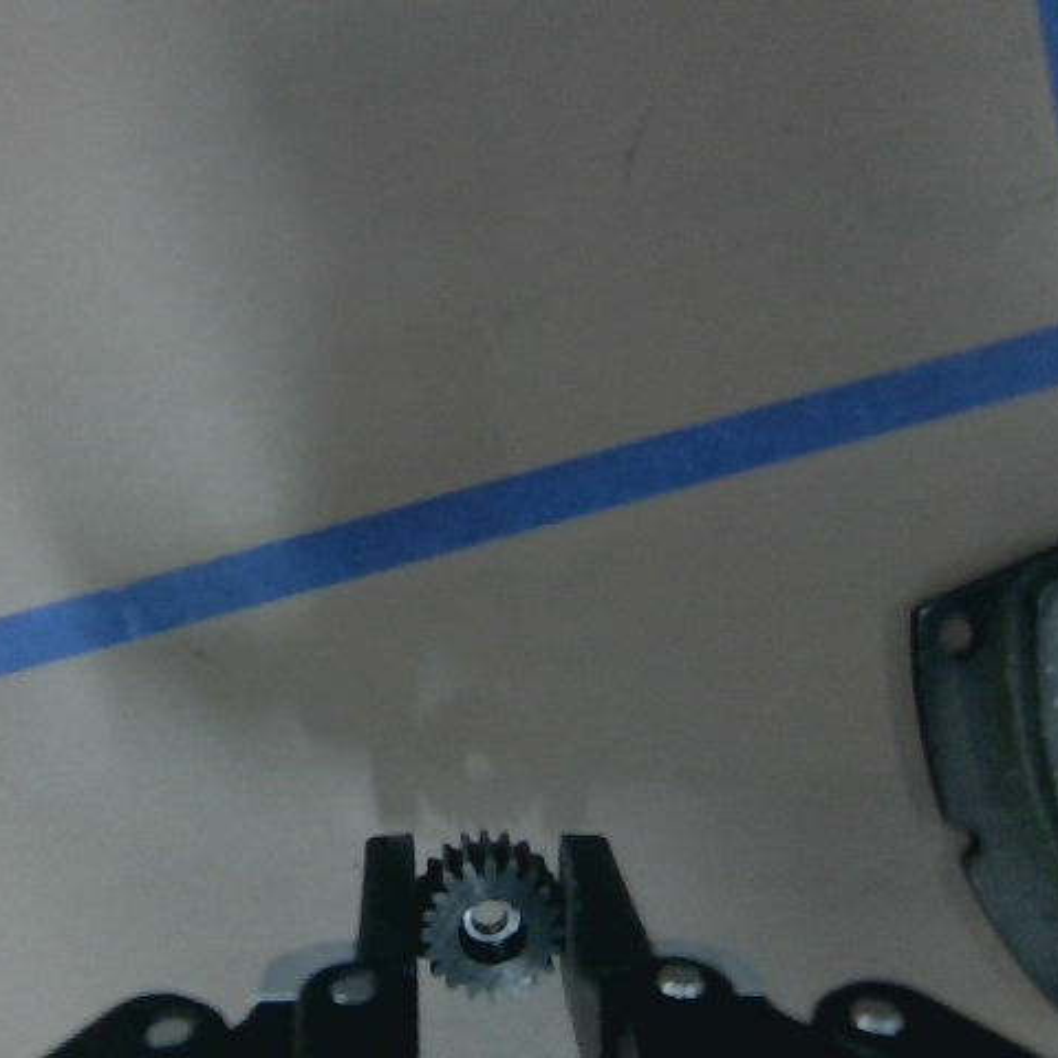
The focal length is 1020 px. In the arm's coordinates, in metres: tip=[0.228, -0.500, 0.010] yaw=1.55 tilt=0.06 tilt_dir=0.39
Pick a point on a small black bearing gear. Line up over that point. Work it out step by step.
Small black bearing gear: pixel (486, 931)
Where the gripper would land: (486, 899)
Offset right in the image ≈ -0.001 m
Offset up in the image ≈ 0.002 m
Image right, in the arm's axes = (cos(yaw), sin(yaw)) = (cos(1.55), sin(1.55)) = (0.021, 1.000)
Image up, in the arm's axes = (-sin(yaw), cos(yaw)) = (-1.000, 0.021)
Move = offset right × image right + offset up × image up = -0.001 × (0.021, 1.000) + 0.002 × (-1.000, 0.021) = (-0.002, -0.001) m
New position = tip + move = (0.228, -0.500) + (-0.002, -0.001) = (0.226, -0.501) m
Distance to move = √((-0.002)² + (-0.001)²) = 0.002 m
Lined up to begin with (within 0.02 m)? 0.002 < 0.02, so yes
